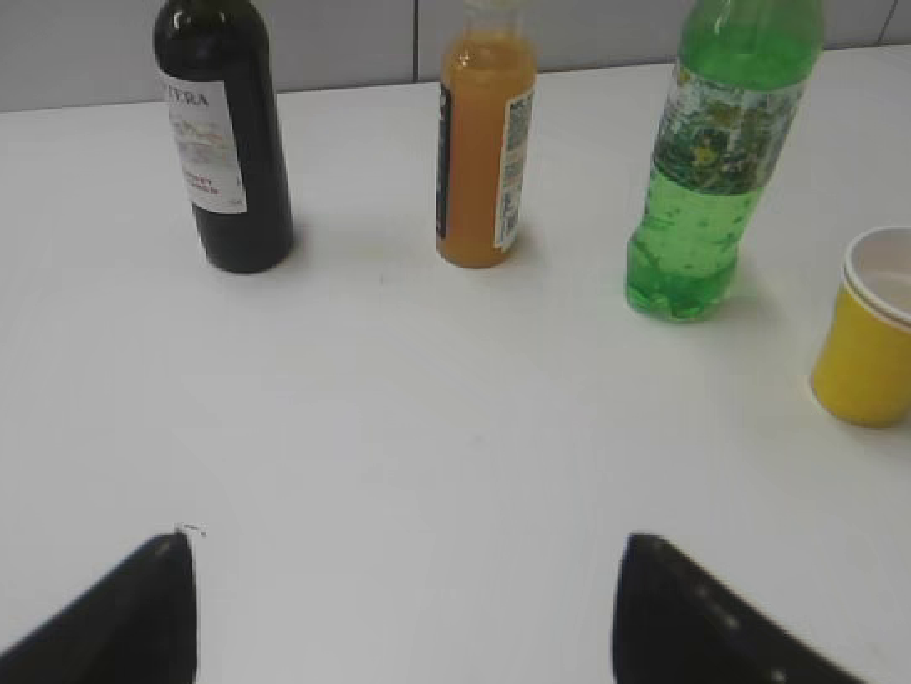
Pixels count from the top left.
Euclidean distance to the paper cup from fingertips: 35 cm
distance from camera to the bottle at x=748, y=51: 34 cm
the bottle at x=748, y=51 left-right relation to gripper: Right
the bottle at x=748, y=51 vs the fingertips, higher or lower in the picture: Higher
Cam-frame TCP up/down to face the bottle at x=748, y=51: Up
